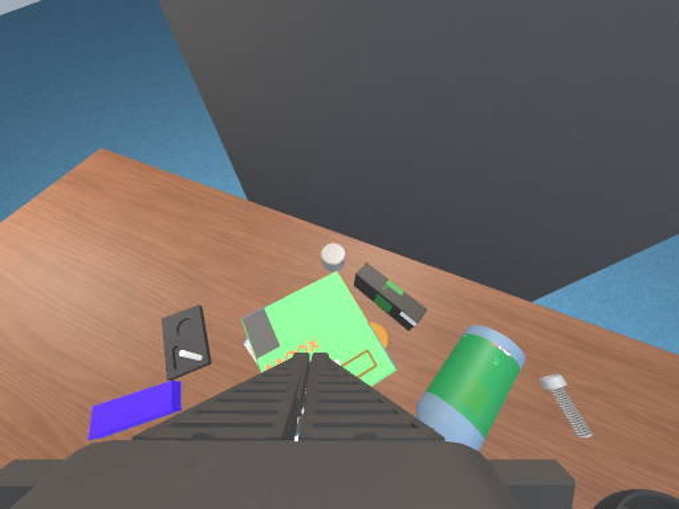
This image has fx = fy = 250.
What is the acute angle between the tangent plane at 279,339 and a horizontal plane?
0°
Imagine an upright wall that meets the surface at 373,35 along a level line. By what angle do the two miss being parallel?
0°
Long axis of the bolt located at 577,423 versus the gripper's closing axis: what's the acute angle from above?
75°
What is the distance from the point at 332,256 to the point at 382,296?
3.8 inches
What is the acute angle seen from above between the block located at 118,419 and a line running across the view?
18°
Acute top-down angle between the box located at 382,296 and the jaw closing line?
42°
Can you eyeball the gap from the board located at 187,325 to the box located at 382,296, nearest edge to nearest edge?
8.5 inches
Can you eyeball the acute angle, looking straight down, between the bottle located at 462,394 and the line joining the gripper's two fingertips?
47°
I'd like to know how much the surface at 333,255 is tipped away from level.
1°
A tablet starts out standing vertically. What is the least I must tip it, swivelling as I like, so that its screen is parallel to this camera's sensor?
61°
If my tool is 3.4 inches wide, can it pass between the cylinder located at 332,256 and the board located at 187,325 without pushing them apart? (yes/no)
Yes
